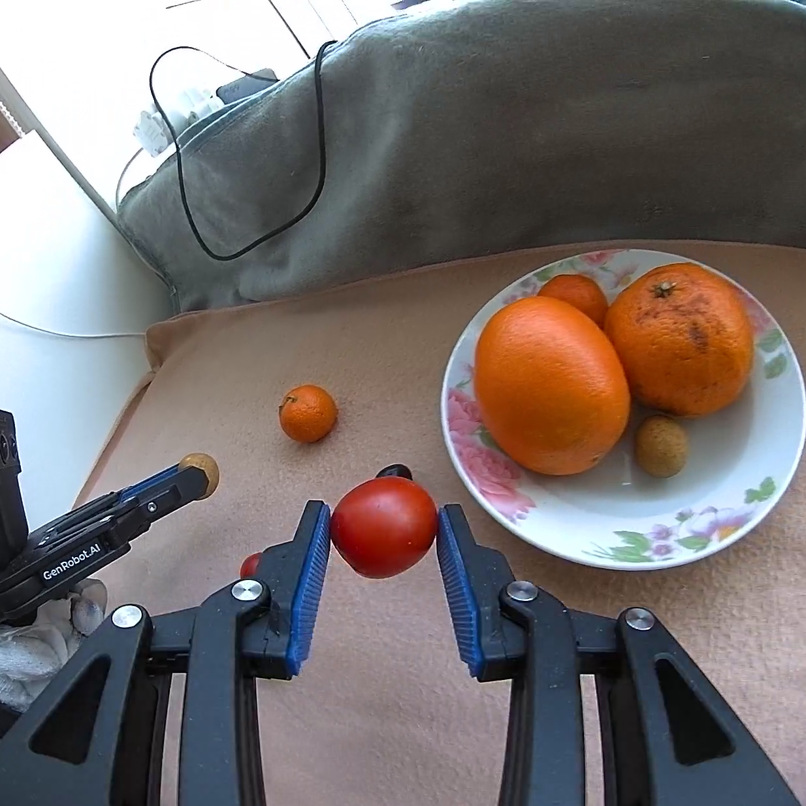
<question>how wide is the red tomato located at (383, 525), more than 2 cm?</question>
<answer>yep</answer>
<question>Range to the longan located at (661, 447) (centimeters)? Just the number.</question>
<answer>13.1</answer>
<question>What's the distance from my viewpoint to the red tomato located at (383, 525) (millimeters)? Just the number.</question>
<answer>110</answer>
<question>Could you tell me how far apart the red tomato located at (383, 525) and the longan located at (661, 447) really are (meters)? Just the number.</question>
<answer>0.114</answer>
